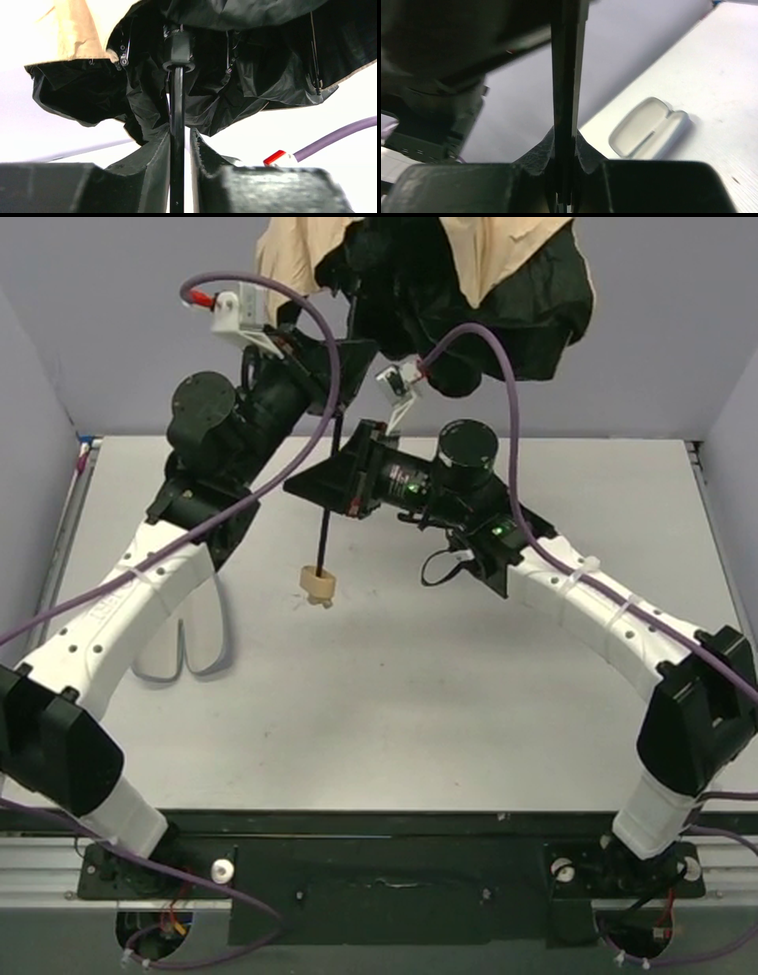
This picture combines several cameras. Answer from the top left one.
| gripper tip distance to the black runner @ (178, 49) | 6 centimeters |
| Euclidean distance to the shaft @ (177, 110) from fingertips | 3 centimeters |
